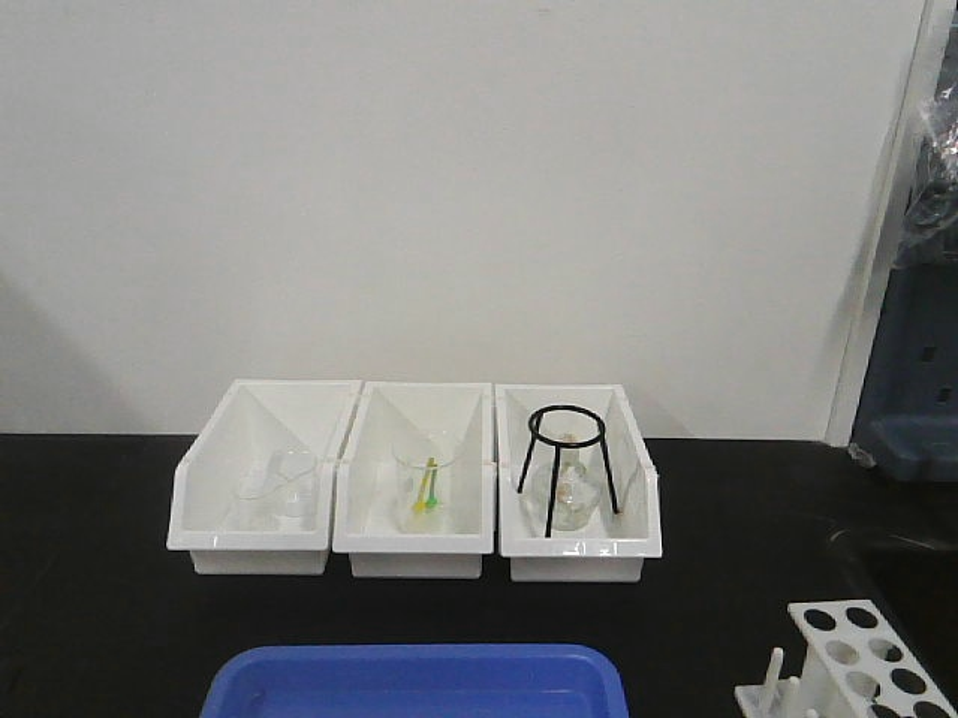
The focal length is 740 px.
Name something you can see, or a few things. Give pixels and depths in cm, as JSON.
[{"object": "glass beaker with spatulas", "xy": [425, 489], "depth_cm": 81.6}, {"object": "small glass beaker", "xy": [264, 485], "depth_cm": 87.7}, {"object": "yellow plastic spatula", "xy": [421, 503], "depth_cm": 82.2}, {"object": "black metal tripod stand", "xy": [578, 407], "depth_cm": 88.3}, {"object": "clear plastic bag", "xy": [919, 243], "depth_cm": 78.1}, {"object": "green plastic spatula", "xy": [431, 501], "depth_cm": 82.4}]
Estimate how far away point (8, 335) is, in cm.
94.2
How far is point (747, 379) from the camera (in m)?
0.958
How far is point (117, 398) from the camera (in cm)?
98.1
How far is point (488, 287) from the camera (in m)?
0.908
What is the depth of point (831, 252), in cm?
88.3
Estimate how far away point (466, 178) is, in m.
0.854
